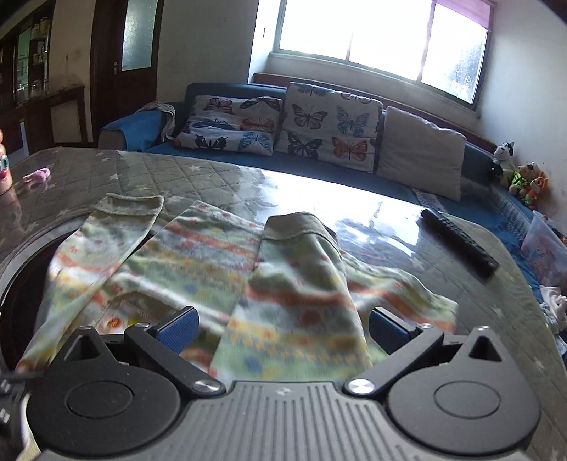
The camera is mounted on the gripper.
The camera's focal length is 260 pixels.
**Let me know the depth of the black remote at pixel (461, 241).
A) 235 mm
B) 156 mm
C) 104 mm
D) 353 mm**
D

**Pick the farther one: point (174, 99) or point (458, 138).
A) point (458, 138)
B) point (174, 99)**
B

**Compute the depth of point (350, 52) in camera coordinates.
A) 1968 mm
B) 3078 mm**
A

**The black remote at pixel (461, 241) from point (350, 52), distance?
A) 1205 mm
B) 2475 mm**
B

